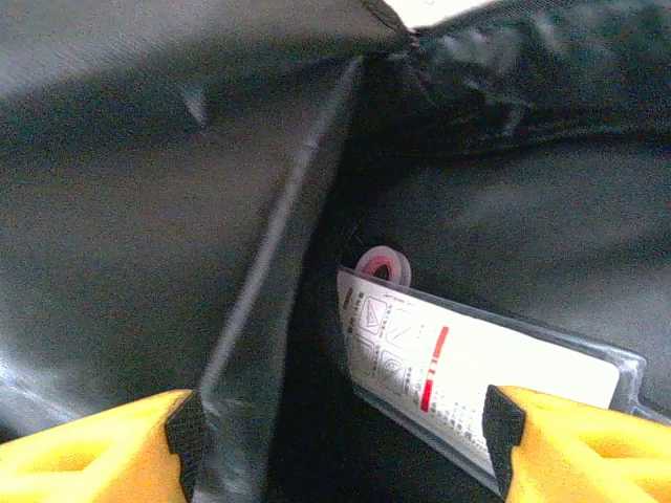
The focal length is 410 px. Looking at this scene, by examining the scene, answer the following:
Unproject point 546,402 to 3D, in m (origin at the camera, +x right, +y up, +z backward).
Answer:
(0.041, -0.030, -0.080)

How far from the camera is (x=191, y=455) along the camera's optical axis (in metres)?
0.087

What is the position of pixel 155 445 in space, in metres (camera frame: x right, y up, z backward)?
(-0.032, -0.034, -0.071)

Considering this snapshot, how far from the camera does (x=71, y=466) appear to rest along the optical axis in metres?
0.071

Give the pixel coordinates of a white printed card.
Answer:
(471,367)

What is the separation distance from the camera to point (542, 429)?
0.070 m

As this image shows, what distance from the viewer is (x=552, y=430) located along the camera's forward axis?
68 millimetres

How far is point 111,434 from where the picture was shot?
2.78 inches

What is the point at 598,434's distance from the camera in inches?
2.78

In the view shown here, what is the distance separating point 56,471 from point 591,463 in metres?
0.085

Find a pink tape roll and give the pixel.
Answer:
[379,262]

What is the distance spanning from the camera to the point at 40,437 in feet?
0.226

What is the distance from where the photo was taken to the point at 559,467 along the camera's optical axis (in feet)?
0.211
